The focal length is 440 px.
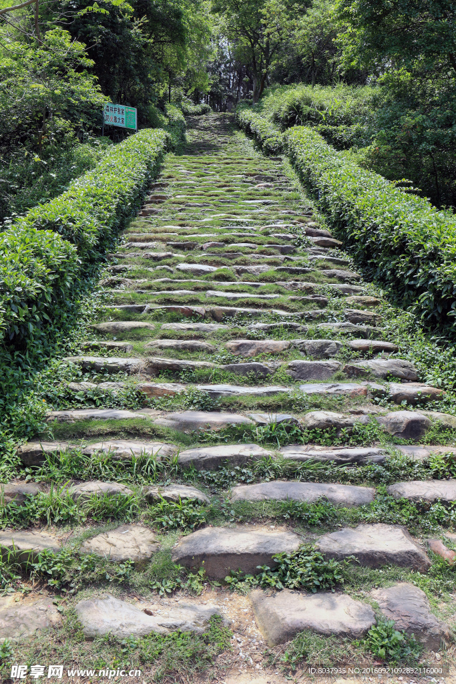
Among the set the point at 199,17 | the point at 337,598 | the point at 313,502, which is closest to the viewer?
the point at 337,598

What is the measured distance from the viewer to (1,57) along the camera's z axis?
8422 mm

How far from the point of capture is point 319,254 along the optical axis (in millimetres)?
6523

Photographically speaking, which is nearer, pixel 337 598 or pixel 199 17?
pixel 337 598

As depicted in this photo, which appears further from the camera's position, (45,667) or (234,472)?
(234,472)

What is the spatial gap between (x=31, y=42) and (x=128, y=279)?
821 cm

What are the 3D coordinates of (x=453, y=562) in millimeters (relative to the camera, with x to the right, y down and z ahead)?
(1259, 1231, 2438)

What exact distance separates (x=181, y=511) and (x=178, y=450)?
466 mm

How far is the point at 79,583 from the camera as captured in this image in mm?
2240

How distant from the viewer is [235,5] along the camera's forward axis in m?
22.5

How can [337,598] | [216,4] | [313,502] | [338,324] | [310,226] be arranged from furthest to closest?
[216,4] → [310,226] → [338,324] → [313,502] → [337,598]

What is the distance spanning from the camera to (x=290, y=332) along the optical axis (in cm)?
461

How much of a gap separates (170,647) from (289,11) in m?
26.2

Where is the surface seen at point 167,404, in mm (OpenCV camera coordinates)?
(-497, 510, 3572)

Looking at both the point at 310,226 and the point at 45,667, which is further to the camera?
the point at 310,226

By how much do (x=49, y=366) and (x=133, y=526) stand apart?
184 centimetres

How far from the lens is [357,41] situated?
412 inches

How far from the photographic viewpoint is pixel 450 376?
12.6 ft

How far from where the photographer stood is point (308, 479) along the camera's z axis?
9.80 feet

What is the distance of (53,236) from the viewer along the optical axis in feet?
15.5

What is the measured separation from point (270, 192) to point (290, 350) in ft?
19.0

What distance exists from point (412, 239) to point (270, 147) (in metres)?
9.07

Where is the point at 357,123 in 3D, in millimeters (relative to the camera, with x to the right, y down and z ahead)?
(3342, -5625, 11273)
